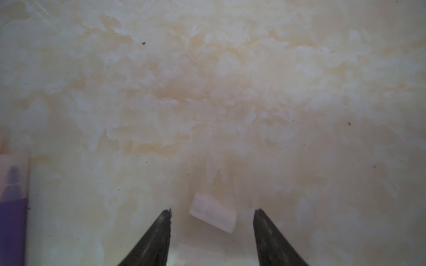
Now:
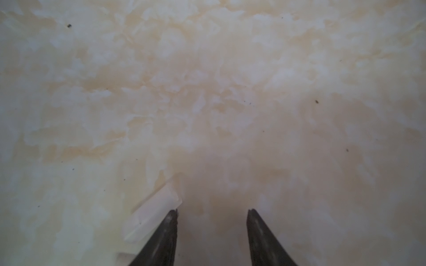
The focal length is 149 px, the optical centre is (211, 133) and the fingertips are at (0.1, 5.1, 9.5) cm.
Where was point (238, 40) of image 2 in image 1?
[284, 67]
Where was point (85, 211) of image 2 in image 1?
[156, 197]
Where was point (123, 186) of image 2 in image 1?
[187, 179]
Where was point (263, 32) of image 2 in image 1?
[304, 61]
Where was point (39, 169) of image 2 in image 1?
[119, 159]
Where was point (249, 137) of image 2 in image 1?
[292, 148]
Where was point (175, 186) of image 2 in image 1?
[230, 183]
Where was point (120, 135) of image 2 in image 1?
[185, 137]
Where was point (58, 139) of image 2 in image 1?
[134, 136]
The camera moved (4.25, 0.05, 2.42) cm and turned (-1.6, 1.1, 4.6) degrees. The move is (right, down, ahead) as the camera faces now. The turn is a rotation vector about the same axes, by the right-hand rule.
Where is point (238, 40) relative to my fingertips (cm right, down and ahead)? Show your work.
In image 1: (284, 67)
Lens distortion: small
Corrected for the turn = (284, 67) rotated by (1.6, -1.1, -4.6) degrees = (276, 57)
Disparity in x = 276 − 238 = 38 px
Pixels from centre = 276 − 211 = 65 px
Depth = (focal length × move right − pixels from centre × move ahead) / disparity = (149 × 4.25 − 65 × 2.42) / 38 = (633.25 − 157.3) / 38 = 475.95 / 38 = 12.5 cm
Right of the camera ≈ 2.3 cm
Down from the camera ≈ -7.3 cm
From the fingertips = (right, down, depth) − fingertips = (2.3, -7.3, 12.5) − (0.1, 5.1, 9.5) = (2.2, -12.4, 3.0) cm
Would closing now pinch that exact spot? no
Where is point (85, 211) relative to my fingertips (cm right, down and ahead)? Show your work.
In image 1: (156, 197)
Lens distortion: small
Corrected for the turn = (156, 197) rotated by (1.6, -1.1, -4.6) degrees = (159, 197)
Disparity in x = 159 − 85 = 74 px
Pixels from centre = 159 − 211 = -52 px
Depth = (focal length × move right − pixels from centre × move ahead) / disparity = (149 × 4.25 − (-52) × 2.42) / 74 = (633.25 − (-125.84)) / 74 = 759.09 / 74 = 10.3 cm
Right of the camera ≈ -8.7 cm
Down from the camera ≈ 5.0 cm
From the fingertips = (right, down, depth) − fingertips = (-8.7, 5.0, 10.3) − (0.1, 5.1, 9.5) = (-8.8, -0.1, 0.8) cm
Would closing now pinch that exact spot? no
